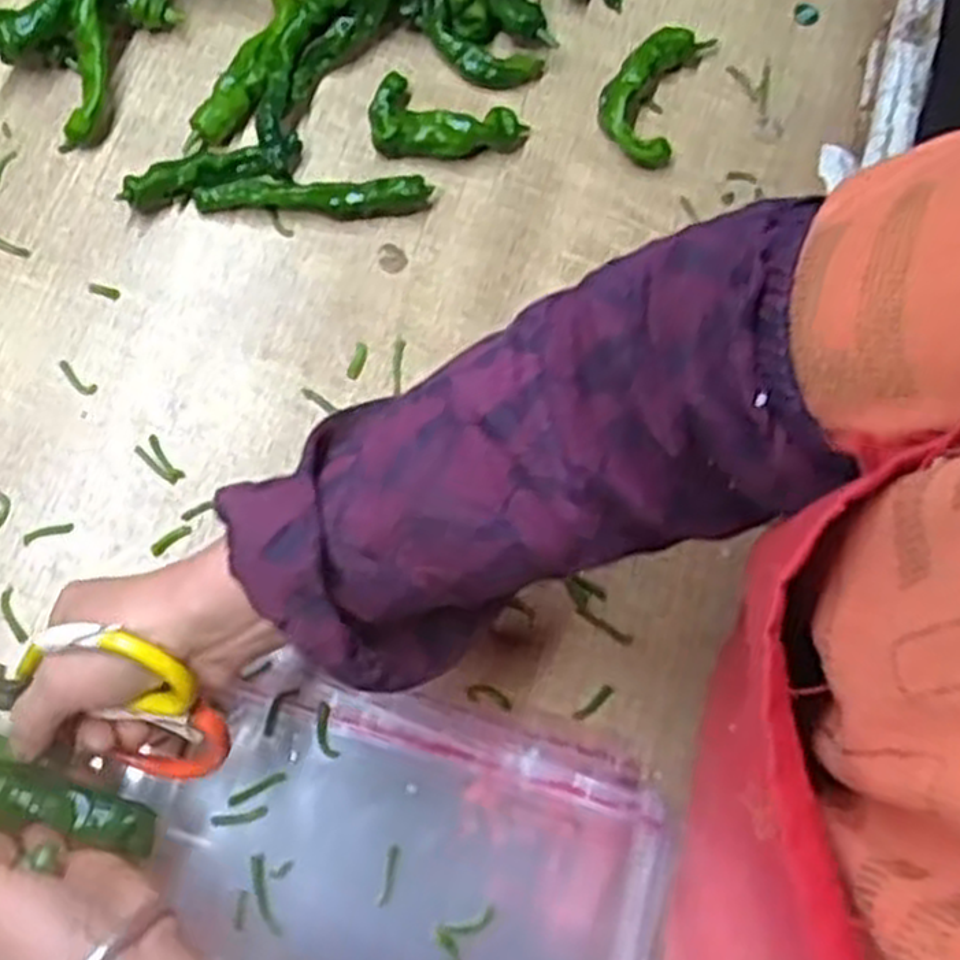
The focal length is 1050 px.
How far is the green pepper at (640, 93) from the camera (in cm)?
64.3
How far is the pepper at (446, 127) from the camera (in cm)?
63.1
